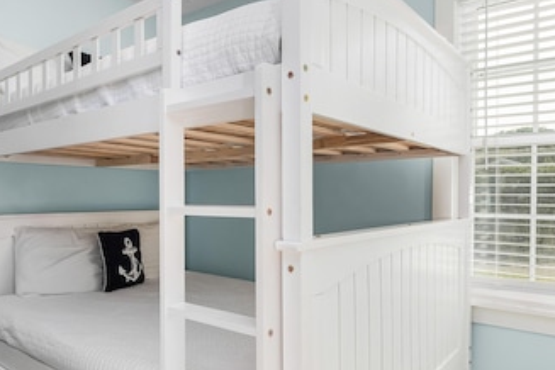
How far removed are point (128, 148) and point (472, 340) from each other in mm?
1872

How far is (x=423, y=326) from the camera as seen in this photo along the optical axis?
162 cm

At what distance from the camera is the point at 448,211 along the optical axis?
7.46 feet

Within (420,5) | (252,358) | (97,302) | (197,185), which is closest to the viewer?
(252,358)

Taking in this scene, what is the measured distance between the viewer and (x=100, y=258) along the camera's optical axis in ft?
7.83

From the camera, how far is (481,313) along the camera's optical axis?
86.3 inches

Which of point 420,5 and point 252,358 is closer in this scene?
point 252,358

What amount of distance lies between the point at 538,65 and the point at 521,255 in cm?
86

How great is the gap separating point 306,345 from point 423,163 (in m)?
1.63

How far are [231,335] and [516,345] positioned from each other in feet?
4.45

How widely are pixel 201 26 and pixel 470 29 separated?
1605 mm

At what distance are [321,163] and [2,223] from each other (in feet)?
5.89

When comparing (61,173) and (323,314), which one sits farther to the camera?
(61,173)

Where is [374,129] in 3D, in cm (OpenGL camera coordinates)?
(26, 15, -127)

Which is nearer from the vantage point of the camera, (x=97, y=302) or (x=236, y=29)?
(x=236, y=29)

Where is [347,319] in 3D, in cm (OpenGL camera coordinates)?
(17, -34, -114)

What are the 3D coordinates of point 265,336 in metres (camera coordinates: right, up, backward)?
(-0.03, -0.33, -0.97)

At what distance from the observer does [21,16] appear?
2484 mm

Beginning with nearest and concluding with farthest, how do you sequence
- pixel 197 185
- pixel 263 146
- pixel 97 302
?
1. pixel 263 146
2. pixel 97 302
3. pixel 197 185

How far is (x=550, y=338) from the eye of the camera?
2.05 meters

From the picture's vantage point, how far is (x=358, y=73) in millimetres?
1213

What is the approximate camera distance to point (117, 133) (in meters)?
1.39

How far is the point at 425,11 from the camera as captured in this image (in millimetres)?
2402
